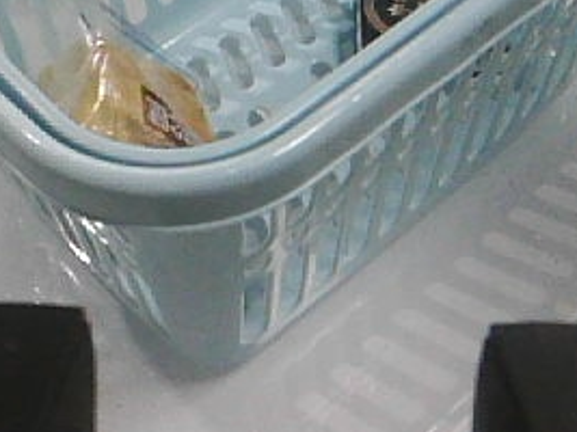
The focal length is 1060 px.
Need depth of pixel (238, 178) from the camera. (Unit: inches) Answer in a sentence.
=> The depth of pixel (238, 178) is 11.0 inches.
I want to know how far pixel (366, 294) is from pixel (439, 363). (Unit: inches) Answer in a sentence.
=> Pixel (439, 363) lies at a distance from pixel (366, 294) of about 1.7 inches.
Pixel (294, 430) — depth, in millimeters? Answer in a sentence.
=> In camera coordinates, pixel (294, 430) has a depth of 437 millimeters.
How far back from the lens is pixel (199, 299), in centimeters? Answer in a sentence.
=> The distance between the lens and pixel (199, 299) is 38.2 centimeters.
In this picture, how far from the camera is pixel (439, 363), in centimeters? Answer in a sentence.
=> The z-distance from the camera to pixel (439, 363) is 45.1 centimeters.
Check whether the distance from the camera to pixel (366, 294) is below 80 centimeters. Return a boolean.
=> true
